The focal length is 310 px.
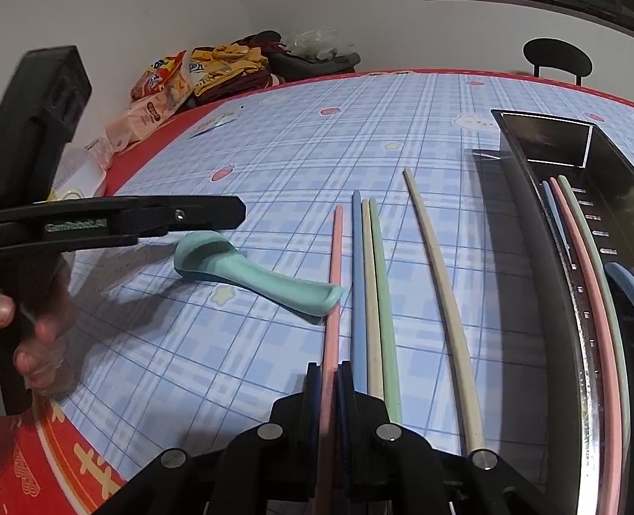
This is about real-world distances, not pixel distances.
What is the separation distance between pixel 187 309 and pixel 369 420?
14.2 centimetres

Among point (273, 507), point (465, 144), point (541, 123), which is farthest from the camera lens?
point (465, 144)

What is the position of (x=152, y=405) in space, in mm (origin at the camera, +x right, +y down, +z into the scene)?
(-91, 78, 140)

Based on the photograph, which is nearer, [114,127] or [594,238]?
[594,238]

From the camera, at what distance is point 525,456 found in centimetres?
8.0

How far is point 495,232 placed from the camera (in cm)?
16.3

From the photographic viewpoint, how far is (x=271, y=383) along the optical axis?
0.135 metres

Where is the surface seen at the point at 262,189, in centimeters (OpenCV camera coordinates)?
(-4.7, -5.8, 26.2)

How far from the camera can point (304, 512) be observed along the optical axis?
0.089m

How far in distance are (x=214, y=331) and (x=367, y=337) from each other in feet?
0.280

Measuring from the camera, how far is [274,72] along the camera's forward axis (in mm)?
917

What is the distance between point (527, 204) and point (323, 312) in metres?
0.121

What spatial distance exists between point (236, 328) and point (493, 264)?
0.466 feet

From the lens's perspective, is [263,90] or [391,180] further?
[263,90]

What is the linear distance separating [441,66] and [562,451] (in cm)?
129.3

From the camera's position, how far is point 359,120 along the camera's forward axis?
32.6cm

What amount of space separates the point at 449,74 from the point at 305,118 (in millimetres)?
262

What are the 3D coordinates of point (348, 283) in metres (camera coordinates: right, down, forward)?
(0.016, 0.014, 0.165)

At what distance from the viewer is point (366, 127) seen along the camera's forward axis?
306 mm

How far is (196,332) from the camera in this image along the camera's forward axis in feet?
0.552

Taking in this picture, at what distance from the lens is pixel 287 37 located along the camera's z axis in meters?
0.961

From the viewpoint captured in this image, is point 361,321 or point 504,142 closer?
point 361,321

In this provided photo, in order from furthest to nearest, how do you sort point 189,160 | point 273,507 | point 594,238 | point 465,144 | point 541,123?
point 189,160 → point 465,144 → point 541,123 → point 594,238 → point 273,507
